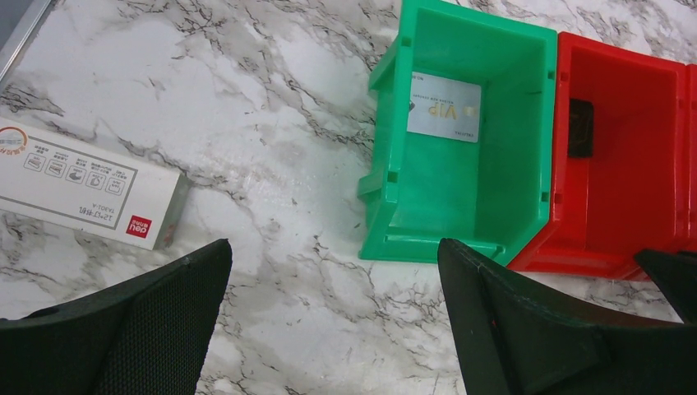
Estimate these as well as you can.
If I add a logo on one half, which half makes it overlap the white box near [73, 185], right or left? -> Left
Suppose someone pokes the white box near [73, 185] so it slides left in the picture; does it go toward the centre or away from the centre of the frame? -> Away from the centre
